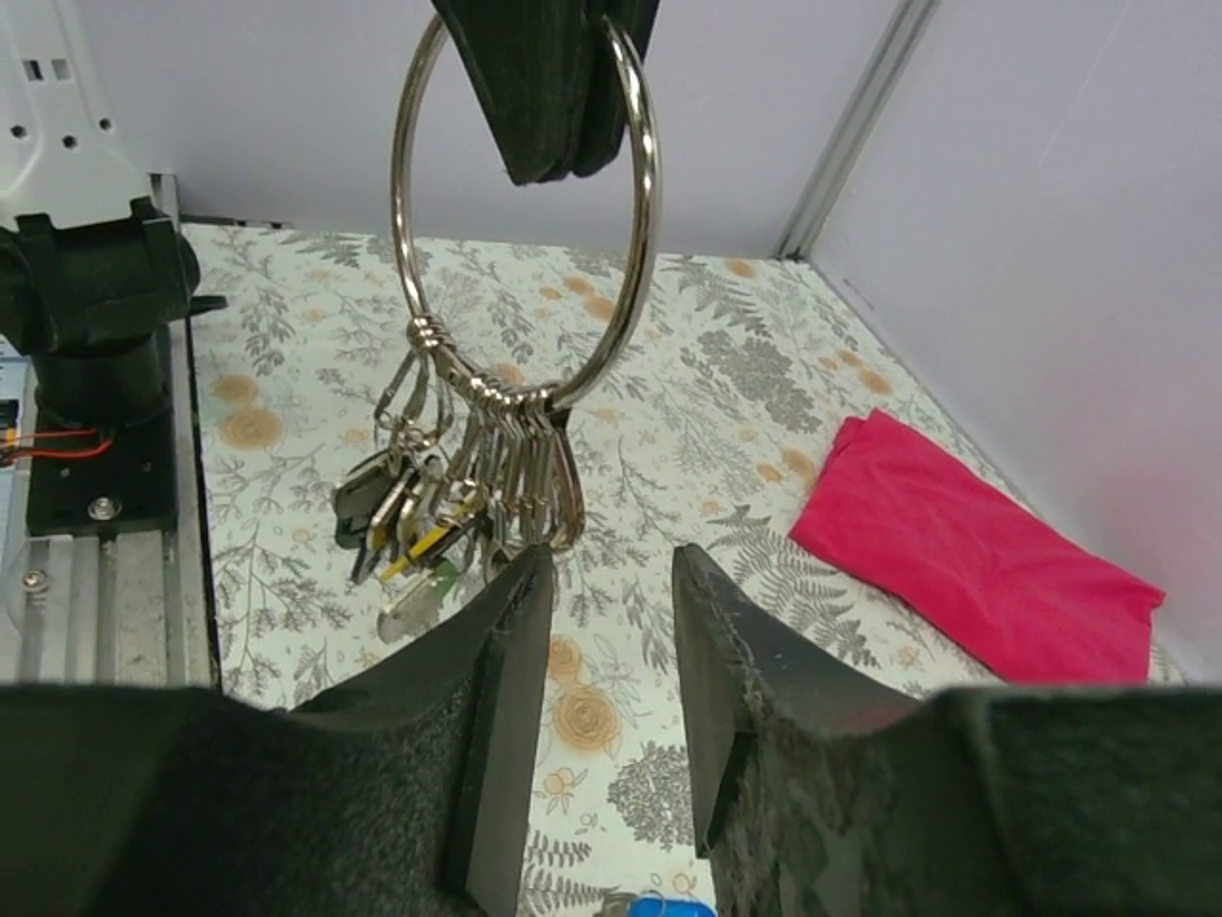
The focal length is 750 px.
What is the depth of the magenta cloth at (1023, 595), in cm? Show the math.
Actual size ≈ 29.4 cm
Edge pixels: (825, 467), (1147, 676)
Apparent size = √((1147 − 825)² + (676 − 467)²) = 384 px
Depth = focal length × actual size ÷ apparent size = 750 × 29.4 ÷ 384 = 57.4 cm
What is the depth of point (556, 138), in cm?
12.7
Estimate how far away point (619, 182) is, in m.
0.850
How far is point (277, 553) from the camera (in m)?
0.440
